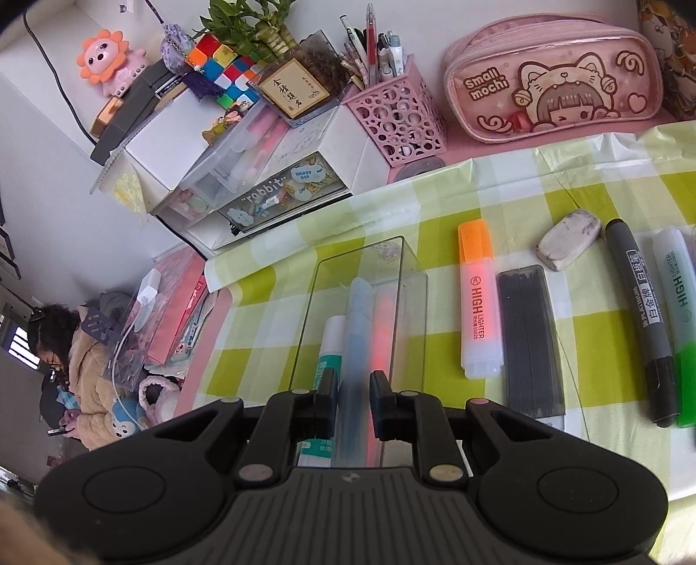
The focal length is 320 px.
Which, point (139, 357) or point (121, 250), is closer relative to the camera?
point (139, 357)

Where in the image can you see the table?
(445, 413)

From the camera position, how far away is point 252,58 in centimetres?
26.2

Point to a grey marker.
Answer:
(644, 322)

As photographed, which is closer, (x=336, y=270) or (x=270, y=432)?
(x=270, y=432)

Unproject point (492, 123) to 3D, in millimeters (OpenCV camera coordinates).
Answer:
(129, -162, 241)

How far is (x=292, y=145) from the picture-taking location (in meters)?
0.279

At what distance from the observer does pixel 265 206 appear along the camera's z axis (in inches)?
11.56

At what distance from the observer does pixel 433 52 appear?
258 mm

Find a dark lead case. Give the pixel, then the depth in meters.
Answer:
(529,339), 0.162 meters

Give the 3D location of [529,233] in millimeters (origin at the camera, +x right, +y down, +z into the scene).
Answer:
(126, -48, 200)

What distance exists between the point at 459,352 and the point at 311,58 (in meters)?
0.287

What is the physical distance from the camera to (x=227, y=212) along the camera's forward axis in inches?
12.57

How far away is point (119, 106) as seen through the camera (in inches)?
8.79

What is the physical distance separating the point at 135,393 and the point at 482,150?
2.798 feet

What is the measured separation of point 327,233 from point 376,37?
0.197 m

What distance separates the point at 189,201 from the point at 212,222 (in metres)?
0.073

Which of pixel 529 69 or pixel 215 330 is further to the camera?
pixel 215 330

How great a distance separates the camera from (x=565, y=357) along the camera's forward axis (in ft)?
0.485

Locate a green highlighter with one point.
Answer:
[683,330]

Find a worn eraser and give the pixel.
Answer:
(568, 239)

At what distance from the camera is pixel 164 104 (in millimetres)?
245

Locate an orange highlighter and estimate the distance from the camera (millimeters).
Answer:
[476, 304], 184 millimeters
